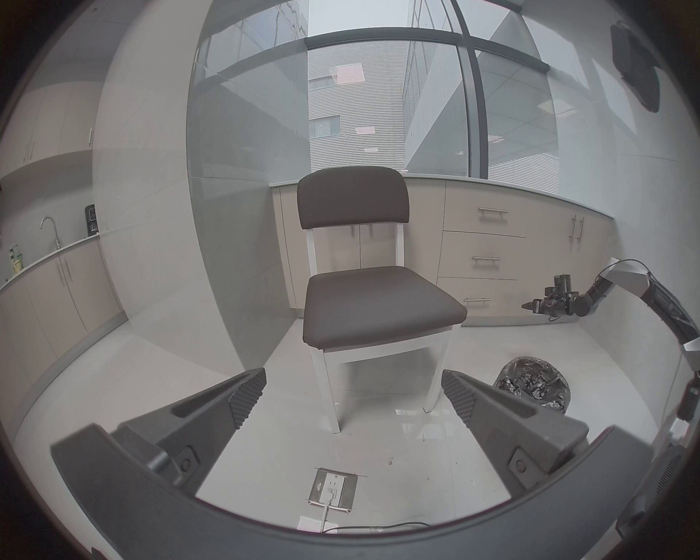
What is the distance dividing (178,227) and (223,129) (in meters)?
0.361

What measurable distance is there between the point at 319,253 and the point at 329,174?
16.79 inches

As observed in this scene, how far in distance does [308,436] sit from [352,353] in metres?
0.413

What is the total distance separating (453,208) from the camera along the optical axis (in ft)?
2.385

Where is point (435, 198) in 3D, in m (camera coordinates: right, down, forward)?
(0.366, -0.349, 0.727)

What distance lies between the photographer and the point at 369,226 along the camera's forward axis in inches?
32.90

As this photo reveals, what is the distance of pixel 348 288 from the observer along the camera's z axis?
1.703 ft

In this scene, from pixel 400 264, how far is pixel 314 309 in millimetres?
428

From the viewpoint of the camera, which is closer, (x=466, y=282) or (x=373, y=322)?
(x=373, y=322)

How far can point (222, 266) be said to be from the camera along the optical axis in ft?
1.847

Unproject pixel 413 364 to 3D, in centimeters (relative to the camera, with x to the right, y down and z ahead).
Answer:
(29.6, 38.5, 79.7)

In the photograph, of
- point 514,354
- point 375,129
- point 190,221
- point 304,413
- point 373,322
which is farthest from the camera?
point 375,129

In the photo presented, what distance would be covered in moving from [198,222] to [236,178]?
0.778 feet

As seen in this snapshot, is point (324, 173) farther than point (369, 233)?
No

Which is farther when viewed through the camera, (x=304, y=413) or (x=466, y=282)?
(x=466, y=282)

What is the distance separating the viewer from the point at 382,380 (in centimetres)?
72.5

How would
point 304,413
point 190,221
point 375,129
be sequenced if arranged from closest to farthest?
point 190,221
point 304,413
point 375,129

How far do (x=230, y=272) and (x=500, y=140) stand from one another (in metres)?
1.745

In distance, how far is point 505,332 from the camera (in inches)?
35.67

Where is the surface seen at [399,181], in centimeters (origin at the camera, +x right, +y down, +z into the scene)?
(17.3, -34.8, 60.3)

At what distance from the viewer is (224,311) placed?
0.575 meters

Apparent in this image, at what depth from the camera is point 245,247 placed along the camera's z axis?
67.0 centimetres

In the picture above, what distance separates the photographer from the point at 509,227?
696 millimetres
